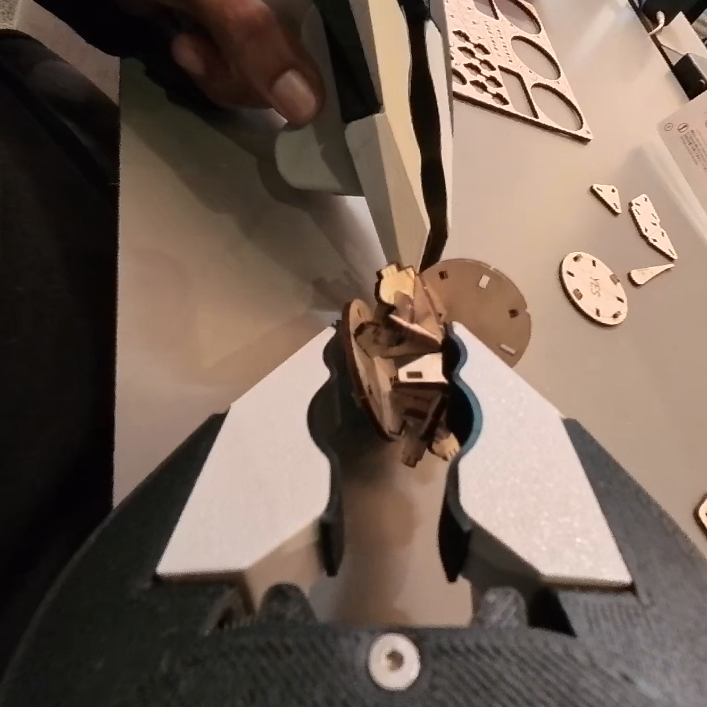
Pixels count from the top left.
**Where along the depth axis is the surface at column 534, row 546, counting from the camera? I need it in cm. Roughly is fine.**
6 centimetres

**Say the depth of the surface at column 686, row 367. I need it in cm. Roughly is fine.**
26 centimetres

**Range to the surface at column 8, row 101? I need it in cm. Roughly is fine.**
17 centimetres

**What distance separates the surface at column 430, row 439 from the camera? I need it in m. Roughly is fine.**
0.13 metres

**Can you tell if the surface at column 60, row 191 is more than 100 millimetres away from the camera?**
yes

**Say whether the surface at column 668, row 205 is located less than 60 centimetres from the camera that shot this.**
yes

